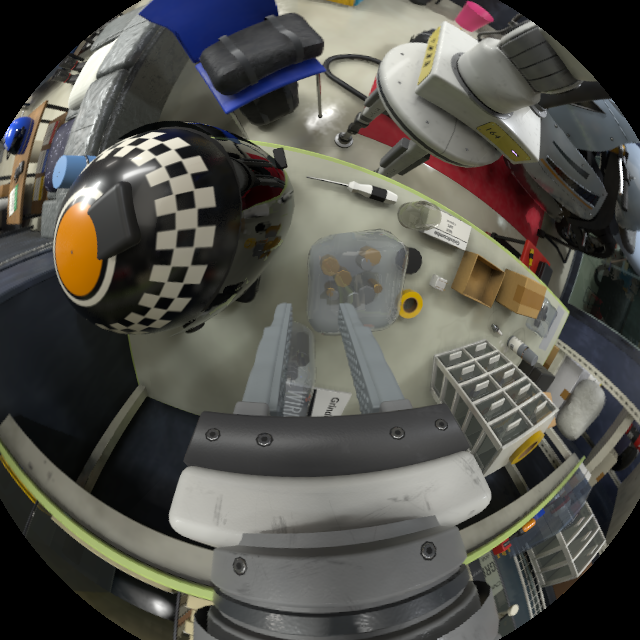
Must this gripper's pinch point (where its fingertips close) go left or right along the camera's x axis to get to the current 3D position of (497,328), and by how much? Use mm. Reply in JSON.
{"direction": "right", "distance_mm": 530}

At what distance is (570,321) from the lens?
3.943 feet

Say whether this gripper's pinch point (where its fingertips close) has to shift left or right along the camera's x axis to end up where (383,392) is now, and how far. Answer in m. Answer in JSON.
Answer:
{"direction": "right", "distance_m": 0.029}

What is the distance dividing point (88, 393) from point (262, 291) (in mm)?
560

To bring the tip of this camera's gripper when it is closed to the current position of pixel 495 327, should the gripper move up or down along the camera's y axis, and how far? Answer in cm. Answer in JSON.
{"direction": "down", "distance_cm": 2.7}

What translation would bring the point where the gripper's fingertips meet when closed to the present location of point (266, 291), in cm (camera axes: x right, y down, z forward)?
(-10.8, -5.4, 28.1)

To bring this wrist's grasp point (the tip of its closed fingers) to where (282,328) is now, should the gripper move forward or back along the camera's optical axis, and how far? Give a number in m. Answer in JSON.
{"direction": "back", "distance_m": 0.040}

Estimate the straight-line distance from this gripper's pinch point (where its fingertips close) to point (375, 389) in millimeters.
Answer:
93

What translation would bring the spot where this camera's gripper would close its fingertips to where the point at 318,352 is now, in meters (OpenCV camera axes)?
(0.000, 0.082, 0.351)

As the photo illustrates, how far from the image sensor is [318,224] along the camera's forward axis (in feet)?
1.304

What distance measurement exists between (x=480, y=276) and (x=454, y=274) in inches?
3.52

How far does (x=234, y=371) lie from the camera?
0.532 meters

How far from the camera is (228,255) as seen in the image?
0.593 feet

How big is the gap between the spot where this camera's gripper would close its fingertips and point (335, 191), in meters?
0.316

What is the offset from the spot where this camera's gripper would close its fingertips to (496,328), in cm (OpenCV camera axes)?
(52.7, 3.0, 34.1)

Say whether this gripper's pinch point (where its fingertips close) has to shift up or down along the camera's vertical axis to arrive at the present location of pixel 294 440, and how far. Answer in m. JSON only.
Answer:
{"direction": "down", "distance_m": 0.037}

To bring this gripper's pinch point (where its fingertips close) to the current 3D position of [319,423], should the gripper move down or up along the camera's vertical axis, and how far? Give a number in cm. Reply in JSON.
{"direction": "down", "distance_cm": 3.5}

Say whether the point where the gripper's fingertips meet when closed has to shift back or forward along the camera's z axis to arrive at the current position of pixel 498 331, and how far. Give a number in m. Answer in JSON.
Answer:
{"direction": "forward", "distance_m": 0.347}

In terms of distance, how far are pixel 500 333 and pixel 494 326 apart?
52 mm

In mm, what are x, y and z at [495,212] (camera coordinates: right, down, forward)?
(1207, -739, 1051)
